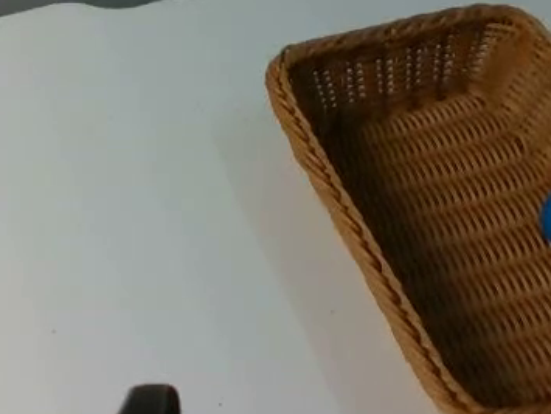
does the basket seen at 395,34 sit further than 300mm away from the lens Yes
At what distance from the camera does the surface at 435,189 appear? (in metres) 0.609m
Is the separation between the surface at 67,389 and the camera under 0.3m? No
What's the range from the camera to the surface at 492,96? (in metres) 0.657m
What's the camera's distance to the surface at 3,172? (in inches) 24.2in
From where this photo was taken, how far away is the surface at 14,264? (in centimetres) 56.7cm
